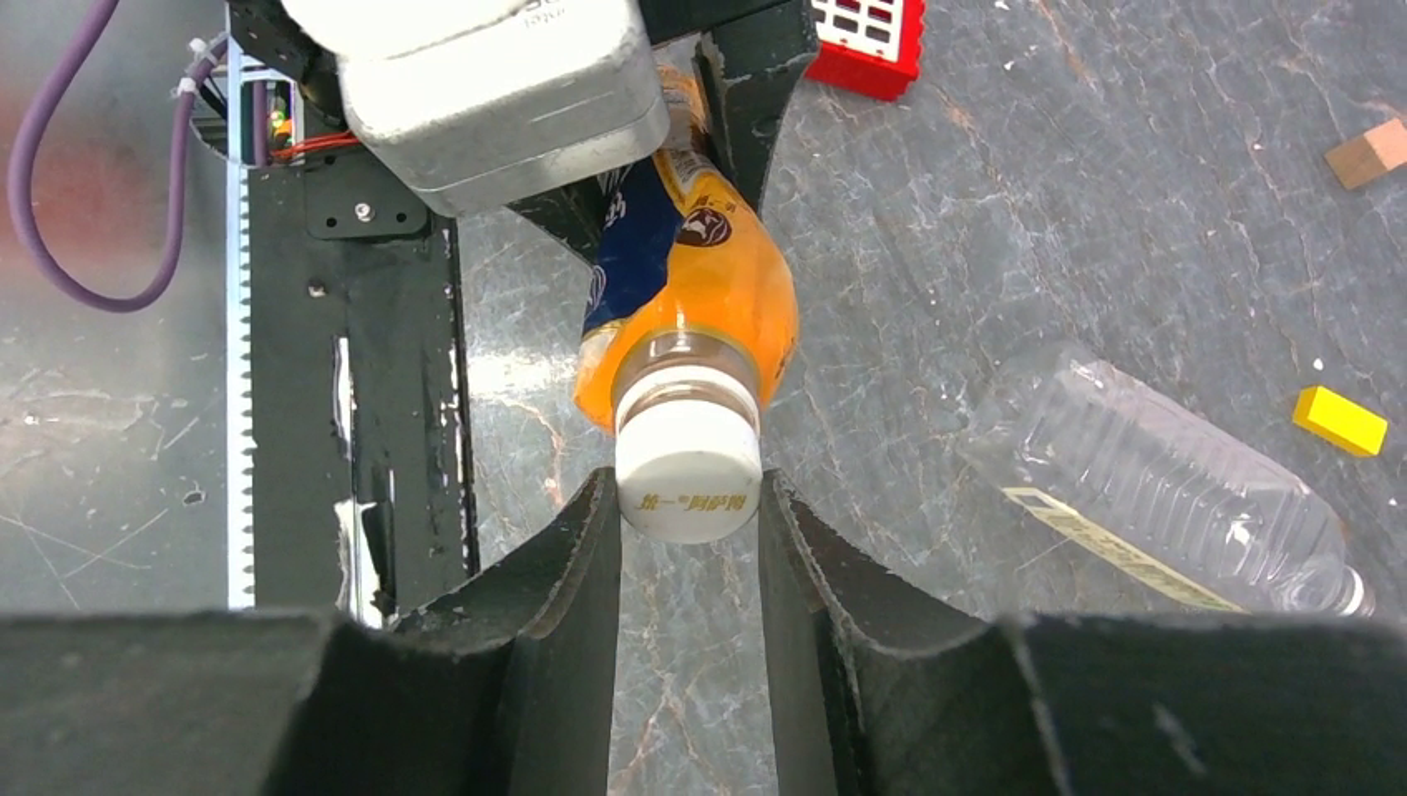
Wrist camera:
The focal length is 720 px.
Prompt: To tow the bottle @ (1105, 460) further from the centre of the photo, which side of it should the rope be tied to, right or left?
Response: Right

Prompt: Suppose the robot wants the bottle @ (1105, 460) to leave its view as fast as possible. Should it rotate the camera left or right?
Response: Left

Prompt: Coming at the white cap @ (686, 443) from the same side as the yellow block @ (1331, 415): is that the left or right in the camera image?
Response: Right

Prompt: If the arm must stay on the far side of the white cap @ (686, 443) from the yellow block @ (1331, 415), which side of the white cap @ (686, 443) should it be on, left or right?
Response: Left

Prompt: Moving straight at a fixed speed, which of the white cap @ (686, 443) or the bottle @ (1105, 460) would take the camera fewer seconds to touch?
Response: The white cap

